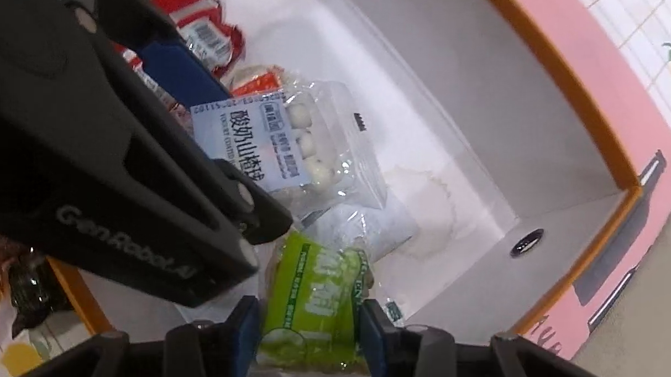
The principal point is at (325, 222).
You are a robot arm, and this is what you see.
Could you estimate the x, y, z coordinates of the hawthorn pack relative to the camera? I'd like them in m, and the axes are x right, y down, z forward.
(-0.011, -0.026, 0.165)
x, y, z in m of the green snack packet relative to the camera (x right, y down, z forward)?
(0.000, 0.031, 0.131)
